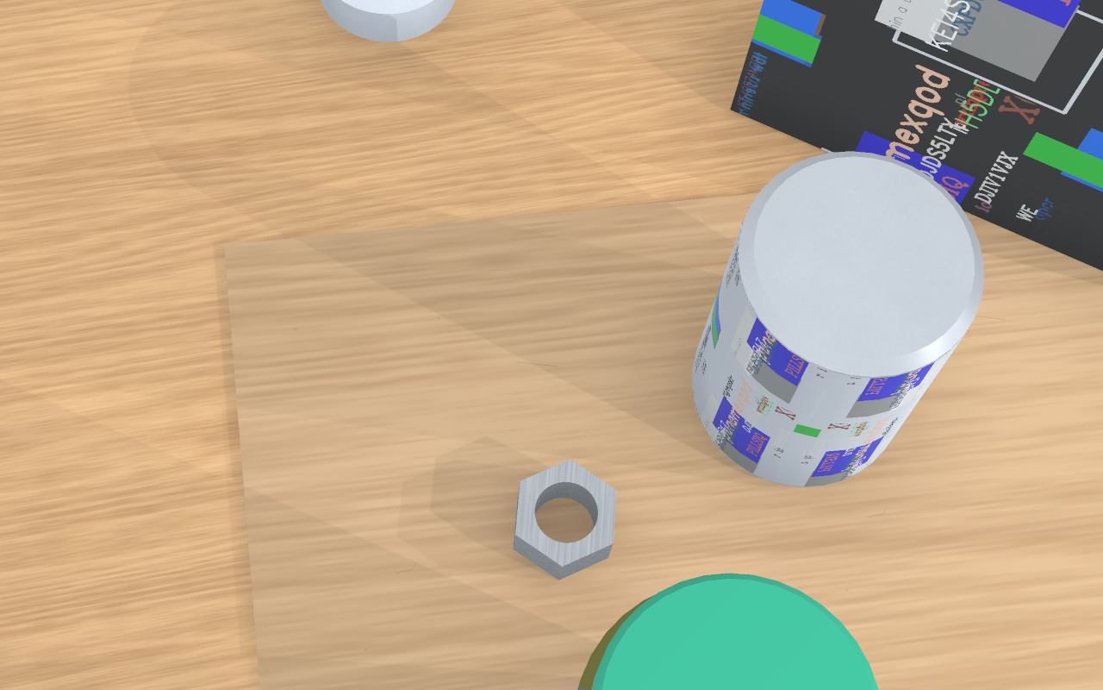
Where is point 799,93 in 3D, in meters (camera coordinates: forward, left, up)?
(0.658, -0.088, 0.090)

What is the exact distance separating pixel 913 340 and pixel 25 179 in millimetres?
325

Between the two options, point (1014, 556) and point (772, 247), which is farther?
point (1014, 556)

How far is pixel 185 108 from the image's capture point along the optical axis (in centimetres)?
67.6

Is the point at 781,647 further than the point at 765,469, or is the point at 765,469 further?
the point at 765,469

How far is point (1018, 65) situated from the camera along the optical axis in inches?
23.25

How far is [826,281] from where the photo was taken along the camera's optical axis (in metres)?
0.541

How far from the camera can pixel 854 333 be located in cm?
53.5

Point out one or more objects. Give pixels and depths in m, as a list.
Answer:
- nut (577, 490): 0.615 m

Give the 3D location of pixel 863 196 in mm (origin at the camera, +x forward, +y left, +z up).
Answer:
(552, -93, 45)

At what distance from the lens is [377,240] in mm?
658

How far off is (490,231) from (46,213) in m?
0.158

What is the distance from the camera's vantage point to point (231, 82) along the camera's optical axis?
2.236 feet

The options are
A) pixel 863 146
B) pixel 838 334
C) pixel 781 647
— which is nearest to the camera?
pixel 781 647

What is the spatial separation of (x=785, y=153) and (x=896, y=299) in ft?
0.515

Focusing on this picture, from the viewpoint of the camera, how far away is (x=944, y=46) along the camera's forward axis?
598 millimetres

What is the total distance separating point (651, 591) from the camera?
2.017 ft
